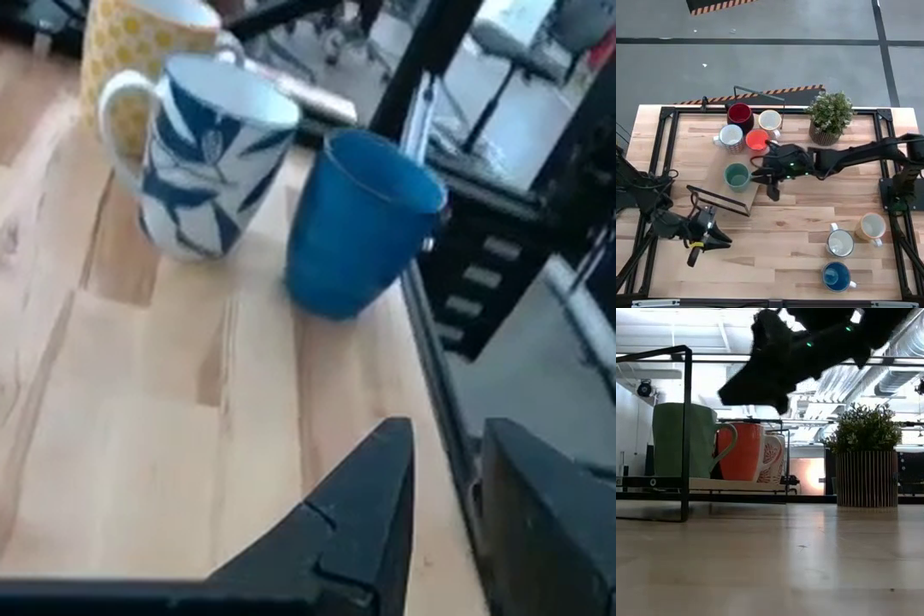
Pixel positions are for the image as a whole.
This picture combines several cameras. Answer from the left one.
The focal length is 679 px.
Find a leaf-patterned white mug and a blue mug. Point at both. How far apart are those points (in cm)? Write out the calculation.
Leaf-patterned white mug: pixel (209, 155), depth ≈ 38.7 cm
Blue mug: pixel (358, 222), depth ≈ 40.9 cm
Offset across the image ≈ 9.1 cm
Depth offset = 40.9 - 38.7 = 2.2 cm
Total distance = √(offset across the image² + depth offset²) = √(9.1² + 2.2²) = 9.4 cm
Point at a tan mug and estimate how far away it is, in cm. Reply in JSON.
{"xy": [141, 34], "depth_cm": 44.6}
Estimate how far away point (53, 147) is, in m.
0.464
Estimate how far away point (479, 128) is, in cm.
361.6
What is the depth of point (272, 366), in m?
0.398
